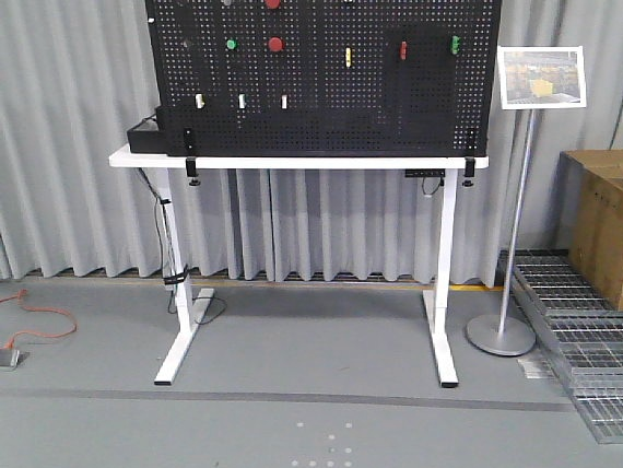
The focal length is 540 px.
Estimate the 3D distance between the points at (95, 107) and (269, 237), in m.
0.97
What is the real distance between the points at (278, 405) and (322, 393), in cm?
17.8
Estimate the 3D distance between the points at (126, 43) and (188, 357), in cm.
137.8
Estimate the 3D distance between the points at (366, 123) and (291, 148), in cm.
24.3
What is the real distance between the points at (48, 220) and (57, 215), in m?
0.05
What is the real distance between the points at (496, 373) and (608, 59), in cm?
137.4
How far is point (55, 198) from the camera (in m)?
2.61
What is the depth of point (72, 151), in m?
2.50
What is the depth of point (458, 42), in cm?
153.5
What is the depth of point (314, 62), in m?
1.56
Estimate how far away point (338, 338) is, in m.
2.25
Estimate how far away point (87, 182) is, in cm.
258.2
